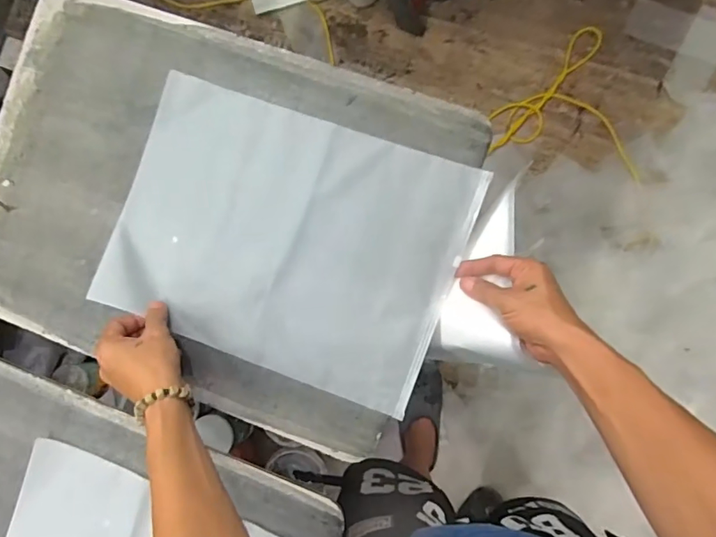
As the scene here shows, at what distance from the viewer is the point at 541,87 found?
132.1 cm

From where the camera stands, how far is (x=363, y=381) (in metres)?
0.540

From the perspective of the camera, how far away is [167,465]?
41.3cm

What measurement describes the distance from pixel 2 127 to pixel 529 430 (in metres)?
1.268

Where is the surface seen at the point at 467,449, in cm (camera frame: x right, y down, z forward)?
(26.8, 45.0, 122.6)

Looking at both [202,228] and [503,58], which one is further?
[503,58]

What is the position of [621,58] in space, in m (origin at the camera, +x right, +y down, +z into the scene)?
(0.641, -0.510, 1.320)

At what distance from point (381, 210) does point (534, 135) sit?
90.5 cm

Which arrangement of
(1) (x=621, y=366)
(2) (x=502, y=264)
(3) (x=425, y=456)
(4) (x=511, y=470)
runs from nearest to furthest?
(1) (x=621, y=366) → (2) (x=502, y=264) → (3) (x=425, y=456) → (4) (x=511, y=470)

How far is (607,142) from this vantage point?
4.297 ft

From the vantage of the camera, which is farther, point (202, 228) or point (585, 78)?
point (585, 78)

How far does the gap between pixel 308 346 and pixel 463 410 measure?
32.37 inches

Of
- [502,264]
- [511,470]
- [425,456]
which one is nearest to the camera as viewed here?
[502,264]

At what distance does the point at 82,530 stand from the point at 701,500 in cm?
60.3

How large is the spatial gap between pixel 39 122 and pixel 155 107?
5.53 inches

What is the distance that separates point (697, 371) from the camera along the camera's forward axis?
3.998 feet

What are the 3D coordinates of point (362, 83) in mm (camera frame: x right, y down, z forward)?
(3, -200, 565)

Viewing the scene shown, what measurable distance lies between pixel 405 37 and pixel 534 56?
0.330 m

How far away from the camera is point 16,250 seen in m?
0.561

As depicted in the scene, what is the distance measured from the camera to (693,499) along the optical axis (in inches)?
13.90

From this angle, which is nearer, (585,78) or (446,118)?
(446,118)

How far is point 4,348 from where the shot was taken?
1223 millimetres

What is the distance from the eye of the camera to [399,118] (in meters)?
0.556
